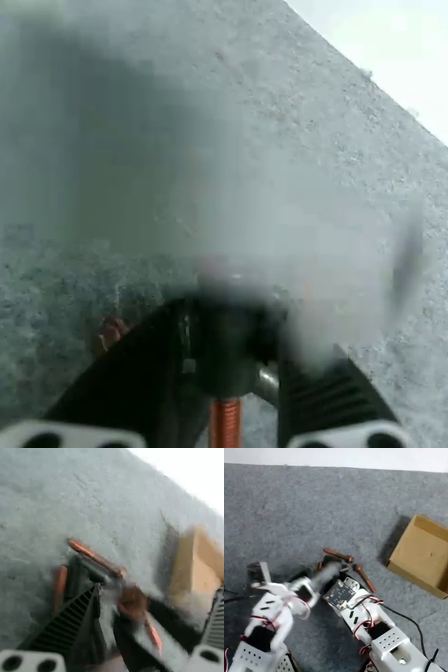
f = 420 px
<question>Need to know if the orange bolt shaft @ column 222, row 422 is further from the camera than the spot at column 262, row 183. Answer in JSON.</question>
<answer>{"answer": false}</answer>
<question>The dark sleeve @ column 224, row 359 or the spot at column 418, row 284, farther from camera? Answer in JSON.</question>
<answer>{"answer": "spot at column 418, row 284"}</answer>
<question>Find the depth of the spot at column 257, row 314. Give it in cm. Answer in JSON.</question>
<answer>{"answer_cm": 11.7}</answer>
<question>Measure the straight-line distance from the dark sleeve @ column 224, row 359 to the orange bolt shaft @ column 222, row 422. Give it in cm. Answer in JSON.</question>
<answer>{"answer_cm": 2.4}</answer>
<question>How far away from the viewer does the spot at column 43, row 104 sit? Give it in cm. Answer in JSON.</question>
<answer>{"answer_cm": 23.9}</answer>
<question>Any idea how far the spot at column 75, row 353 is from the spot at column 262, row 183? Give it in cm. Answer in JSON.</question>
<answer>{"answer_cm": 14.9}</answer>
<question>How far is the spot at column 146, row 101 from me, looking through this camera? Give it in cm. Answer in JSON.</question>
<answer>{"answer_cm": 27.4}</answer>
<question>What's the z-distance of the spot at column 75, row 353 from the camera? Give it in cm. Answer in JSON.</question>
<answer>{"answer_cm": 16.6}</answer>
